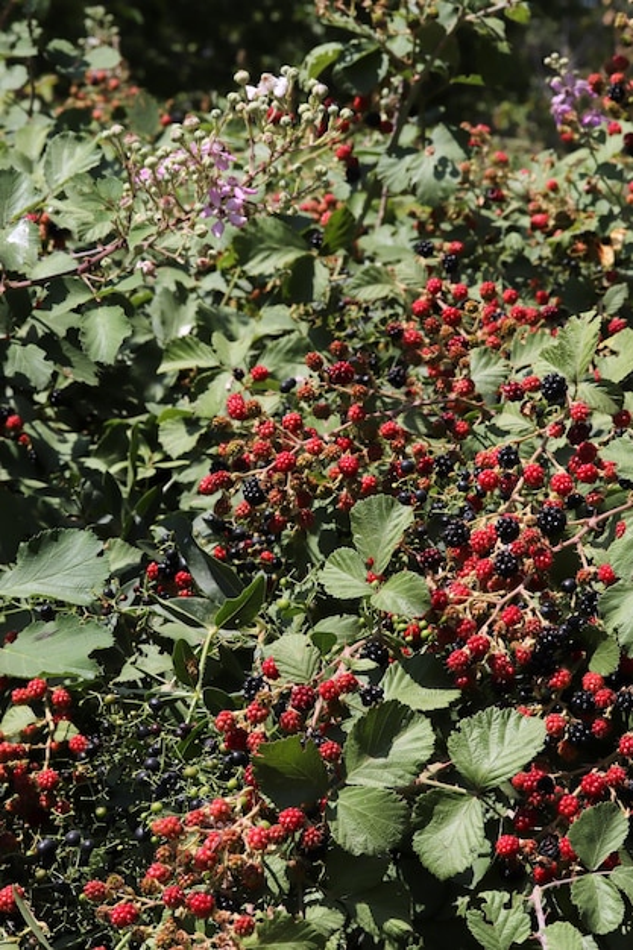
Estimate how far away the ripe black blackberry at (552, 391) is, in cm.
160.8
